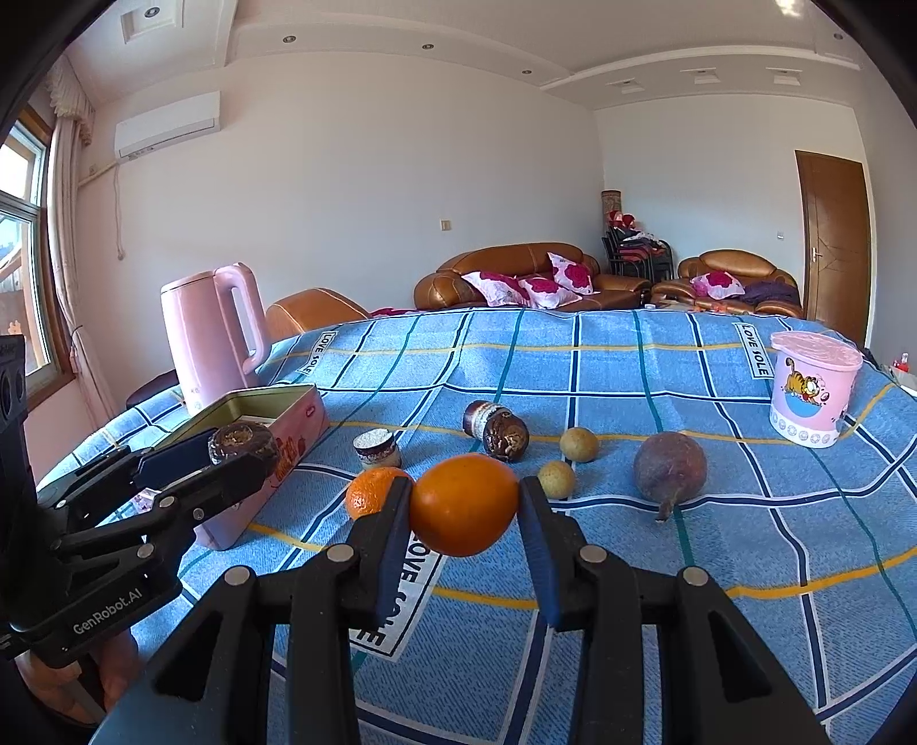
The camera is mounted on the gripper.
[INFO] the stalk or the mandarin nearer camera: stalk
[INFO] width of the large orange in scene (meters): 0.03
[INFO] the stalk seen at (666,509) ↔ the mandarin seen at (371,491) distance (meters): 0.17
